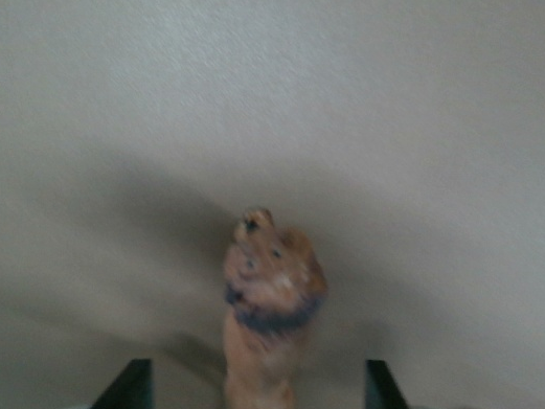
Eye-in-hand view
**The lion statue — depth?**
12.8 cm

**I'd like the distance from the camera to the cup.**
The camera can't see the cup from here.

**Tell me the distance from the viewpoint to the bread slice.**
I don't see the bread slice anywhere in the frame.

